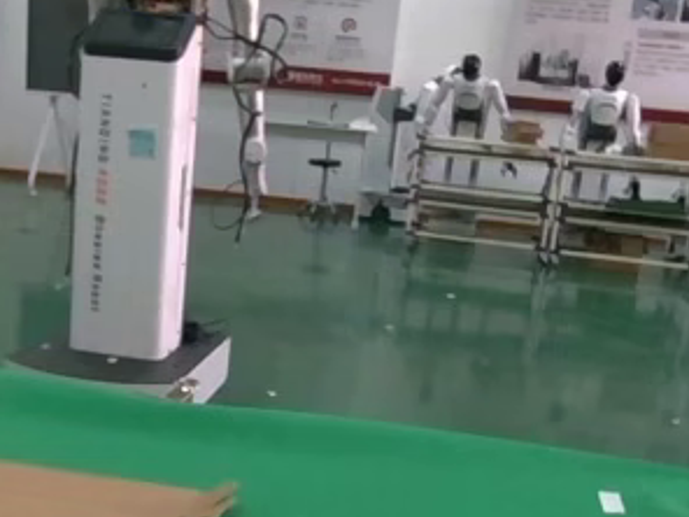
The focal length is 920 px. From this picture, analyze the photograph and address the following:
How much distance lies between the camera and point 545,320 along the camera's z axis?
15.282ft

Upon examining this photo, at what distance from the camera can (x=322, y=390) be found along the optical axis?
11.009 ft

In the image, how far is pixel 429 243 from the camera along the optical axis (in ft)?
20.439

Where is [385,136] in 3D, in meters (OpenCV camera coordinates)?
(0.270, -0.831, 6.490)

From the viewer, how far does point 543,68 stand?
21.402ft

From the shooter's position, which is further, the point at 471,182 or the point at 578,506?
the point at 471,182

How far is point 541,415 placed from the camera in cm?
332.8

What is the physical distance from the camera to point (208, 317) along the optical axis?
4.094 m

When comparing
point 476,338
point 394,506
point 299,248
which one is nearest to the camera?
point 394,506

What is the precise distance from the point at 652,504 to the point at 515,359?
10.895 ft

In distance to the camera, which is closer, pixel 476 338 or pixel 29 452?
pixel 29 452

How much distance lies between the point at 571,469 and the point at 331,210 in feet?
19.566

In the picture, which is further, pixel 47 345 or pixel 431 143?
pixel 431 143

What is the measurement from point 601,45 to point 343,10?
5.804 ft

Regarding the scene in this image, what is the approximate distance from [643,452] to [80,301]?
1.884 meters

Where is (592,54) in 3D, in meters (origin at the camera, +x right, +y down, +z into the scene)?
(1.664, -1.361, 6.479)

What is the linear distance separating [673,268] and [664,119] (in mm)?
1077

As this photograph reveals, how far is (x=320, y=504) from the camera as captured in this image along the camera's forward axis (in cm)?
64.8

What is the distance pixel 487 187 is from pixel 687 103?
1.485 metres

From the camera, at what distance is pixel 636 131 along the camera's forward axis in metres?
6.063

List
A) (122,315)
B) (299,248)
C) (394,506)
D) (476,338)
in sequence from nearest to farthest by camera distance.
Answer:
(394,506) < (122,315) < (476,338) < (299,248)

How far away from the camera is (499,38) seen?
654.5cm

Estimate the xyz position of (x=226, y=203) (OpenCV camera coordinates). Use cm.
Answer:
(-81.5, -36.5, 630.4)
